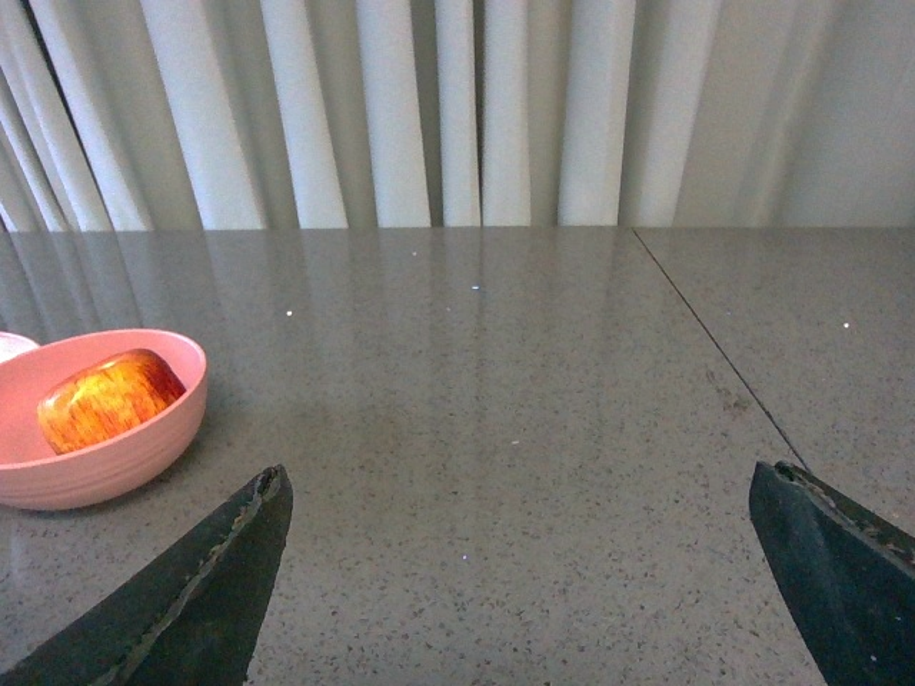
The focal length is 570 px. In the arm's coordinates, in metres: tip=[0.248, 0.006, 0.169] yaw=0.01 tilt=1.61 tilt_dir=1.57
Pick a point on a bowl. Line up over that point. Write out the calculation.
Bowl: at (116, 458)
Spot straight below the gripper: below the image
Offset right in the image ~ -0.172 m
Offset up in the image ~ 0.133 m
Image right, in the arm's axes = (cos(yaw), sin(yaw)) = (cos(0.01), sin(0.01)) = (1.000, 0.010)
Image up, in the arm's axes = (-sin(yaw), cos(yaw)) = (-0.010, 1.000)
Move = offset right * image right + offset up * image up = -0.172 * (1.000, 0.010) + 0.133 * (-0.010, 1.000) = (-0.173, 0.131) m
New position = tip + move = (0.248, 0.006) + (-0.173, 0.131) = (0.075, 0.137) m
Length of the move = sqrt((-0.173)**2 + 0.131**2) = 0.217 m
Lined up to begin with (within 0.02 m)? 0.217 >= 0.02, so no
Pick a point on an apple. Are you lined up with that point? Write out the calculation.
Apple: at (109, 399)
Spot straight below the gripper: below the image
Offset right in the image ~ -0.193 m
Offset up in the image ~ 0.171 m
Image right, in the arm's axes = (cos(yaw), sin(yaw)) = (cos(0.01), sin(0.01)) = (1.000, 0.010)
Image up, in the arm's axes = (-sin(yaw), cos(yaw)) = (-0.010, 1.000)
Move = offset right * image right + offset up * image up = -0.193 * (1.000, 0.010) + 0.171 * (-0.010, 1.000) = (-0.195, 0.169) m
New position = tip + move = (0.248, 0.006) + (-0.195, 0.169) = (0.053, 0.175) m
Length of the move = sqrt((-0.195)**2 + 0.169**2) = 0.258 m
Lined up (within 0.02 m)? 0.258 >= 0.02, so no
